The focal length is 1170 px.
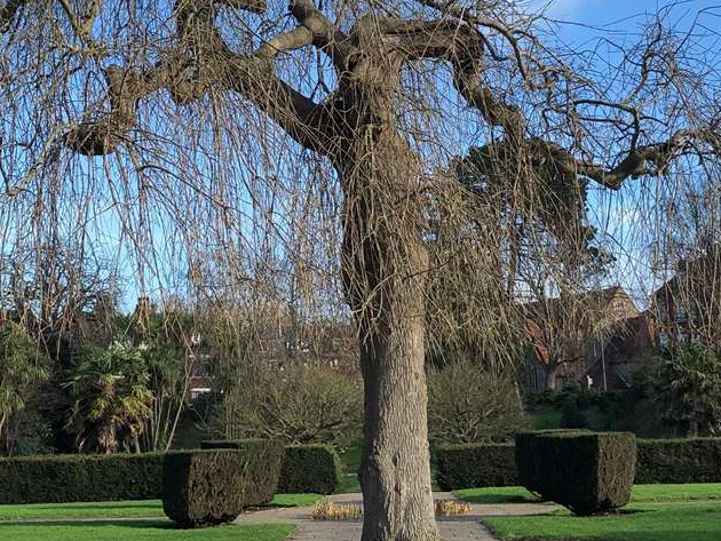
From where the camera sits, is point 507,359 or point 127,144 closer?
point 127,144

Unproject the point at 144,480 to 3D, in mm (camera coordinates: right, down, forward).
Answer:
(-5008, 4847, 27746)

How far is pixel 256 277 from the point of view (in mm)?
5539

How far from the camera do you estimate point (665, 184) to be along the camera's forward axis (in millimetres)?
7588

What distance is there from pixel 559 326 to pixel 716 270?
42.3 inches

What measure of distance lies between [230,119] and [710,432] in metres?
30.9

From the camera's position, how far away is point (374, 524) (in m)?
10.0

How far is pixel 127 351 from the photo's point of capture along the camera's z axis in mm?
33445

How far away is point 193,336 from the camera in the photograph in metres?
6.15

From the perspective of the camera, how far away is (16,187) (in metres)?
5.18

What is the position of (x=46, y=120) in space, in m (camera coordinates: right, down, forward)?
(-1.48, -0.71, 5.48)

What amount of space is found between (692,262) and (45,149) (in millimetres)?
4177

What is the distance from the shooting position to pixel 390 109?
666cm

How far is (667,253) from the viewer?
7333 mm

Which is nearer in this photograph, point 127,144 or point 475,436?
point 127,144

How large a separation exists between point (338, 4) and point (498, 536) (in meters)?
9.65

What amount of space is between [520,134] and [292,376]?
7.05ft

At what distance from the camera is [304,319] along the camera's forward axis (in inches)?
233

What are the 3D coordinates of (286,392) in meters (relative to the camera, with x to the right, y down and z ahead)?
(-1.90, 3.11, 30.48)

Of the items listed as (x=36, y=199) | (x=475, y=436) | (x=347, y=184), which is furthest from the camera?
(x=475, y=436)

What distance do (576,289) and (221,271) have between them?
2.96m

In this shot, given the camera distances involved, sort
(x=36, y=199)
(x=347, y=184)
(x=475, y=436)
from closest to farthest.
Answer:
1. (x=36, y=199)
2. (x=347, y=184)
3. (x=475, y=436)

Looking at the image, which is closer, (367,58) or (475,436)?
(367,58)
